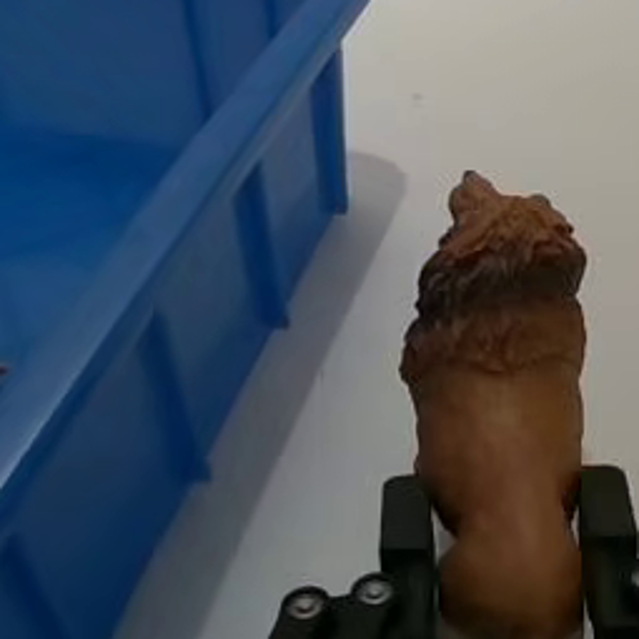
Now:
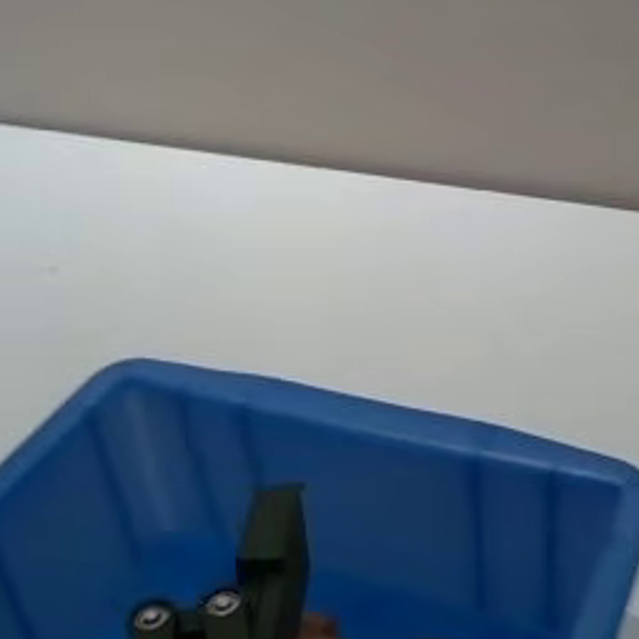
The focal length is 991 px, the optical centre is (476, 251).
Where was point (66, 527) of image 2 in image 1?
out of view
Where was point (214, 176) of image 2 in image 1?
out of view
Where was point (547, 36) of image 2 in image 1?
out of view
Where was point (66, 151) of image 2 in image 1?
out of view
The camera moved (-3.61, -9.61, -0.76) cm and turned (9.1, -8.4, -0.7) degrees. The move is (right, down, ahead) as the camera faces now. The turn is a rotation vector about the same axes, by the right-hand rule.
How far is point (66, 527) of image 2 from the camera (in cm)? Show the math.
Same point in image 1: out of view, so can't triangulate
Depth ≈ 29.6 cm
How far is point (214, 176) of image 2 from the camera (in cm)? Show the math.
Same point in image 1: out of view, so can't triangulate
Depth ≈ 57.5 cm
